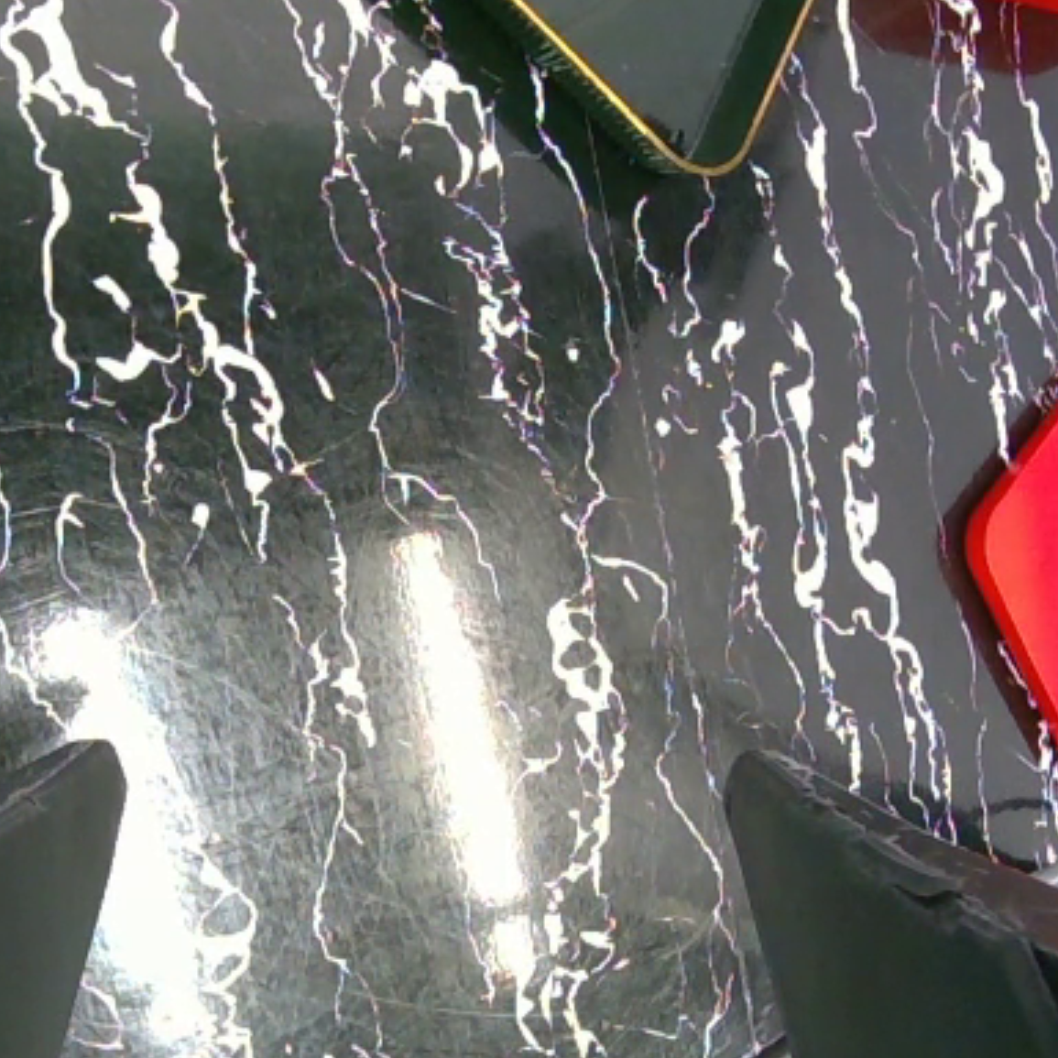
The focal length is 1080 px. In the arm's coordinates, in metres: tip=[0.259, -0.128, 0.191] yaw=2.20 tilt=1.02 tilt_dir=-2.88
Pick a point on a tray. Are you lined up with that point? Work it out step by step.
Tray: pixel (655, 48)
Spot straight below the gripper: (103, 726)
Error right in the picture ≈ 0.198 m
Error up in the picture ≈ 0.260 m
Picture right, in the arm's axes = (cos(yaw), sin(yaw)) = (cos(2.20), sin(2.20)) = (-0.589, 0.808)
Picture up, in the arm's axes = (-sin(yaw), cos(yaw)) = (-0.808, -0.589)
Move = error right × picture right + error up × picture up = 0.198 × (-0.589, 0.808) + 0.260 × (-0.808, -0.589) = (-0.327, 0.007) m
Goal = tip + move = (0.259, -0.128) + (-0.327, 0.007) = (-0.068, -0.121) m
Length of the move = √((-0.327)² + 0.007²) = 0.327 m
Lined up (within 0.02 m)? 0.327 ≥ 0.02, so no
